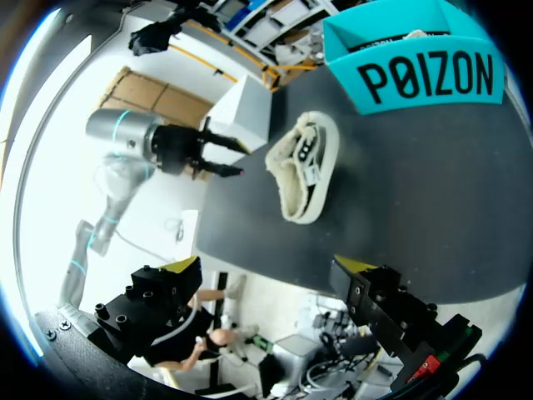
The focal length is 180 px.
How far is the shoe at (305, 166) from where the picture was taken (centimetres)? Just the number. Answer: 31.5
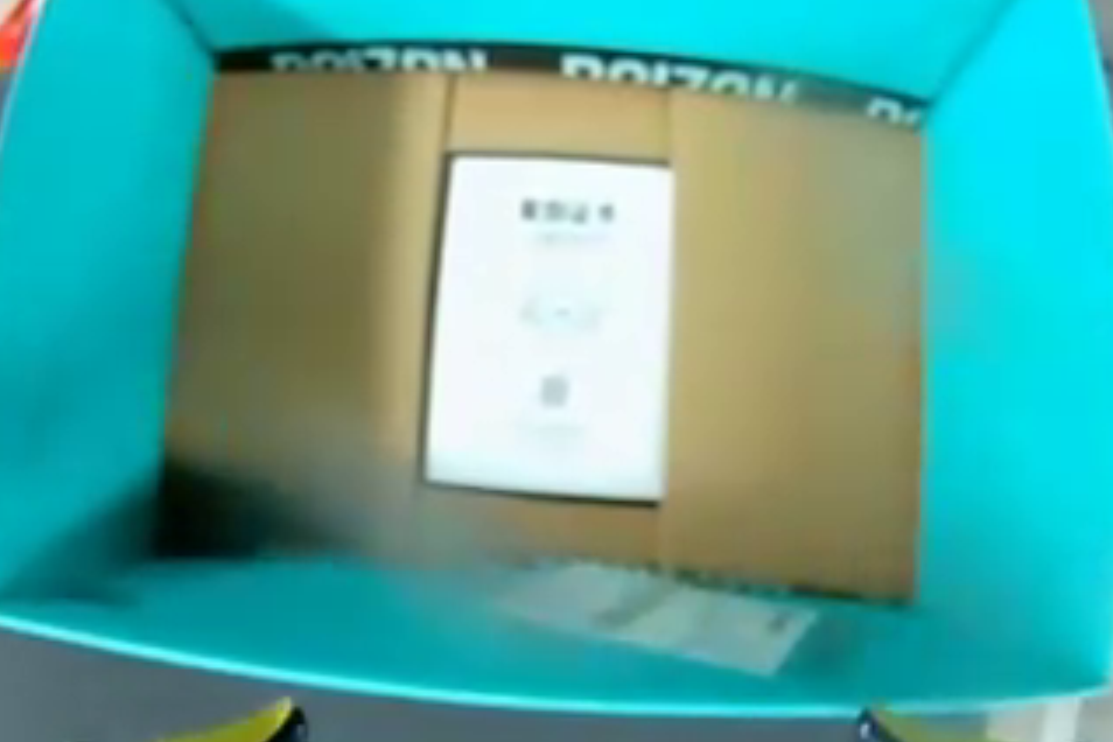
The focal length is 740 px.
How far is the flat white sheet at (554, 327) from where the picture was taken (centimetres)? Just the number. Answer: 34.4
